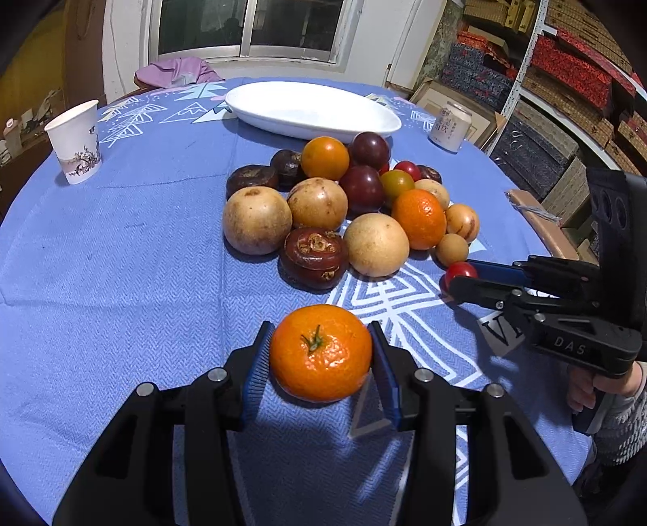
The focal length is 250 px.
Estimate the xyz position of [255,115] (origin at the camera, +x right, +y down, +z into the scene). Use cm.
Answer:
(-6.9, -16.3, 22.8)

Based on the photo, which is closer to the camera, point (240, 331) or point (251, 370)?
point (251, 370)

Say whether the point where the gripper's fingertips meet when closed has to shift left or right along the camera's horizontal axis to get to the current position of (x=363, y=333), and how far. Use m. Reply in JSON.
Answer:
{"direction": "right", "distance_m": 0.019}

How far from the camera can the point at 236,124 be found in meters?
0.285

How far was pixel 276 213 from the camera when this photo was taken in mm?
144

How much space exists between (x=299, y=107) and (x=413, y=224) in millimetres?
309

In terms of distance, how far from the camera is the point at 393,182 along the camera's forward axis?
0.647ft

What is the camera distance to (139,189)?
0.178m

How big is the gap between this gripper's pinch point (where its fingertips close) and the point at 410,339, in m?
0.056

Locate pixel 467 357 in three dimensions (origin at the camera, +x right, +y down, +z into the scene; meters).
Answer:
(0.097, 0.059, 0.134)

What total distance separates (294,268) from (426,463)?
116 millimetres

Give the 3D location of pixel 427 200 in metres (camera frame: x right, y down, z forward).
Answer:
(0.079, -0.049, 0.166)

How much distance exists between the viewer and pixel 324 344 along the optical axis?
9.1 cm

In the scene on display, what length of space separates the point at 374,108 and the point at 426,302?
0.361m

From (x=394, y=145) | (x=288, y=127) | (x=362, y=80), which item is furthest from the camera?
(x=362, y=80)

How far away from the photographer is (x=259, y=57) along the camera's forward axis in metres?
1.008

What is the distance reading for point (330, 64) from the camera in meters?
1.117

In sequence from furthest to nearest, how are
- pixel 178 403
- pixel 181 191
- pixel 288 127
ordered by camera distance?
pixel 288 127 > pixel 181 191 > pixel 178 403

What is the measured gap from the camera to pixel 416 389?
0.233 feet

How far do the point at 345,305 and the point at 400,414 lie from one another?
0.291 ft

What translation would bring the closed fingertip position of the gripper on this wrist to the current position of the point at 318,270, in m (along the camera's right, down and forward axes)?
(0.000, -0.033, 0.009)

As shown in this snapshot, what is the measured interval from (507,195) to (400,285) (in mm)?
338

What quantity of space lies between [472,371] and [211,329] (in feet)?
0.524

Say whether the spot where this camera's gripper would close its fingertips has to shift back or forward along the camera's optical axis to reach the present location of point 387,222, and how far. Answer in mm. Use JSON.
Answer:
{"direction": "forward", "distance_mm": 24}

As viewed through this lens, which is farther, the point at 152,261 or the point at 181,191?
the point at 181,191

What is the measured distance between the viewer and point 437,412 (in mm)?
58
